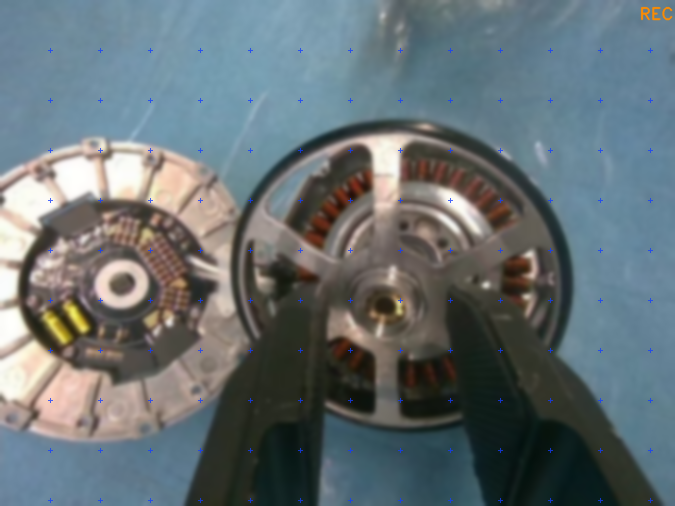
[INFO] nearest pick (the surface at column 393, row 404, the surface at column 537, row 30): The surface at column 393, row 404.
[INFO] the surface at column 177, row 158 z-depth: 0.14 m.
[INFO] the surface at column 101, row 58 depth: 0.23 m.
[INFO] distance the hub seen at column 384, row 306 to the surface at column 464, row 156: 0.04 m.
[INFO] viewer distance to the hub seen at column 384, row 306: 0.11 m.
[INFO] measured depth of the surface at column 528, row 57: 0.21 m.
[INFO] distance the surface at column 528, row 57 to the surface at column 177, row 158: 0.19 m.
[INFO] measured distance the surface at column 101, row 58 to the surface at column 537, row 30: 0.24 m.
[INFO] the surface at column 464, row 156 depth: 0.10 m.
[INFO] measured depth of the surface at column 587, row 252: 0.18 m.
